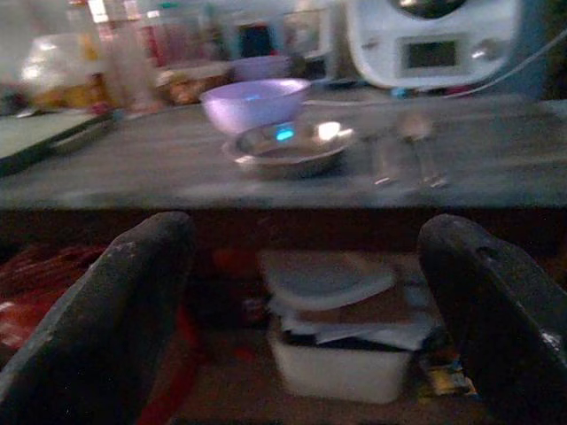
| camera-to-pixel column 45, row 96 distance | 28.0 inches |
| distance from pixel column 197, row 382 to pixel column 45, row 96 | 29.8 inches |
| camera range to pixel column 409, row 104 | 24.6 inches |
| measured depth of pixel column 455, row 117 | 21.5 inches |
